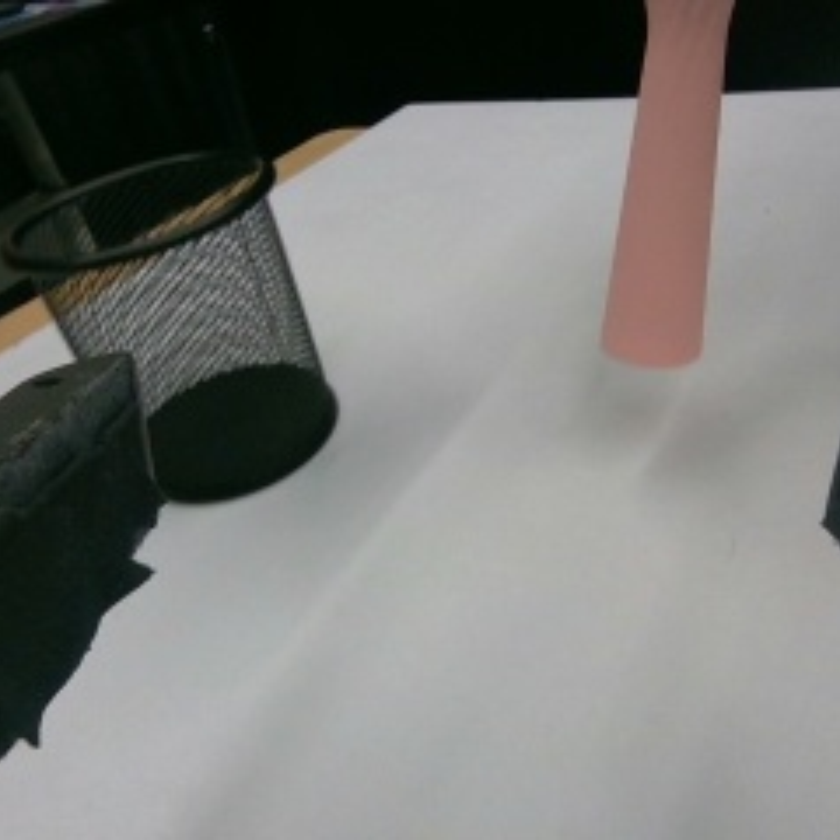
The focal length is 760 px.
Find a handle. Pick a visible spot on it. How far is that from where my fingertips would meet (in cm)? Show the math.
Where the fingertips would meet: pixel (505, 434), depth ≈ 11.2 cm
Handle: pixel (666, 194), depth ≈ 21.0 cm
Forward = object depth - fingertip depth = 21.0 - 11.2 = 9.8 cm
Right of the fingertips ≈ 5.4 cm
Down from the fingertips ≈ -6.5 cm
Straight-line distance = √(forward² + right² + down²) = √(9.8² + 5.4² + (-6.5)²) = 12.9 cm
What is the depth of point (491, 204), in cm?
46.1
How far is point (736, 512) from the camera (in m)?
0.225
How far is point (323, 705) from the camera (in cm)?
19.7
